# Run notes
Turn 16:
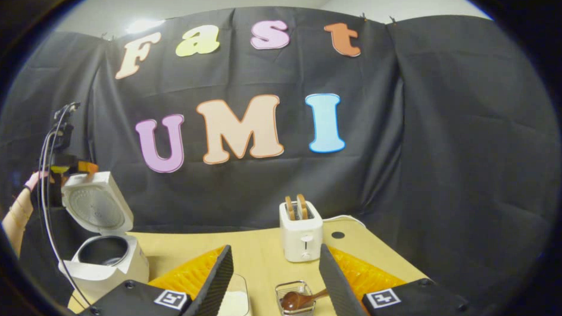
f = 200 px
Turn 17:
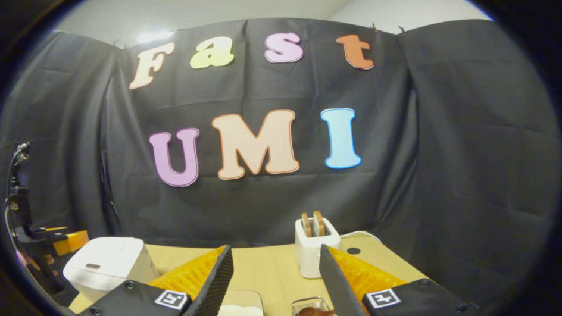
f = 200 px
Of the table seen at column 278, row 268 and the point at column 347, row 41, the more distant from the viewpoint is the point at column 347, row 41.
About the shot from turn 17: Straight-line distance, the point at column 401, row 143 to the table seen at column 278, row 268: 88.0 centimeters.
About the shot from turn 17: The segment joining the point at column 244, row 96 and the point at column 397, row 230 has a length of 110.0 centimeters.
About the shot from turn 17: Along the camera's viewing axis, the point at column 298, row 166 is 84.5 centimeters out.
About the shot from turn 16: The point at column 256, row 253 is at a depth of 60.6 centimeters.
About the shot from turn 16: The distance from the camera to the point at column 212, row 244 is 64.3 centimeters.
